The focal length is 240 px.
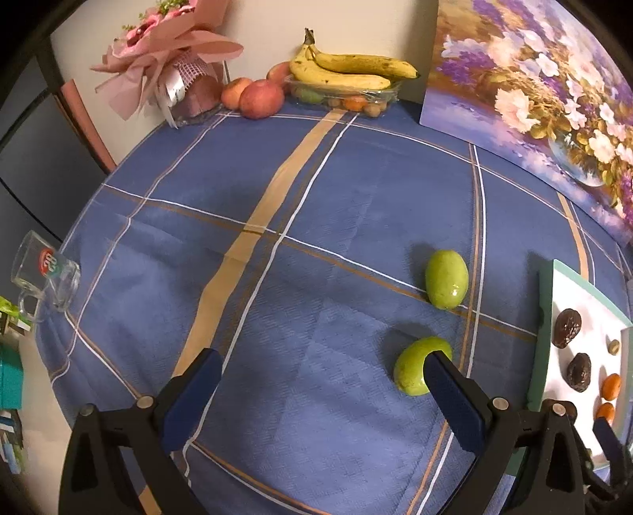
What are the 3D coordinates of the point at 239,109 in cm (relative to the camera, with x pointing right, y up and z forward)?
(-15.0, 31.3, 35.5)

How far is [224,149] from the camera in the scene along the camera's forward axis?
11.88 inches

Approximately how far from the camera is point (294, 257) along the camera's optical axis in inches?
8.66

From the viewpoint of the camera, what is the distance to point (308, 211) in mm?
241

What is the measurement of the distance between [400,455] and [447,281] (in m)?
0.143

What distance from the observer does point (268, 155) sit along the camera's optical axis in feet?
0.934

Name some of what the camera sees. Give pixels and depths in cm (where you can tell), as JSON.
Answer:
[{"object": "glass mug", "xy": [44, 277]}, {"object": "blue checked cloth", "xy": [317, 221], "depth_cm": 23.5}, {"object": "pink bouquet", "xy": [165, 71]}]

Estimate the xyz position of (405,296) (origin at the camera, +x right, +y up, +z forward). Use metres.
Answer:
(0.074, -0.016, 0.200)

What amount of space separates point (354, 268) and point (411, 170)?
0.155 m

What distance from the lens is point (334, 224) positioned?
233 millimetres

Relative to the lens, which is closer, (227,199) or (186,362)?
(186,362)

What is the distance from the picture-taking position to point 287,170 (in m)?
0.268

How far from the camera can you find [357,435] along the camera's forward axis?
0.509ft

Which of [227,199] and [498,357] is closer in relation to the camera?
[498,357]

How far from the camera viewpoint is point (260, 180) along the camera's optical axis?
265mm

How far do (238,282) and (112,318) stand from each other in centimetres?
16.9

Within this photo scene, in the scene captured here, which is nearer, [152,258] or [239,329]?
[239,329]

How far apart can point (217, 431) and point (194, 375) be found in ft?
0.407
